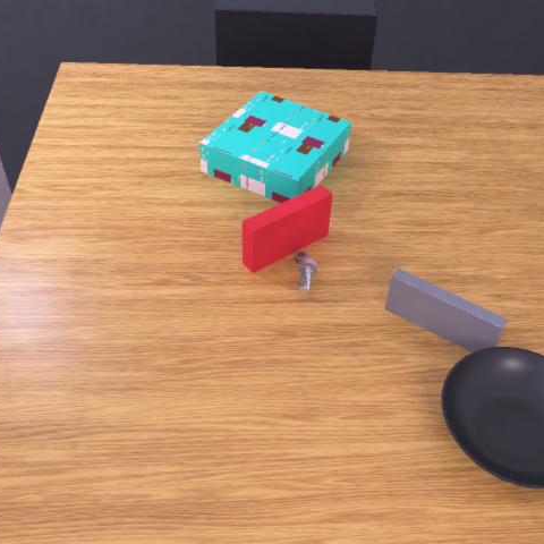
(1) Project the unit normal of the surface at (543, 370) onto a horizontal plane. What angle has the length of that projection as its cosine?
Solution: roughly 38°
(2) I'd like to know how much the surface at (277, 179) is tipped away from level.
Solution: roughly 89°
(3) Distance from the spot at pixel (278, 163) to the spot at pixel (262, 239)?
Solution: roughly 15.0 centimetres
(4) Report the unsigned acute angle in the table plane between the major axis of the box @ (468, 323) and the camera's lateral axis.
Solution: roughly 34°
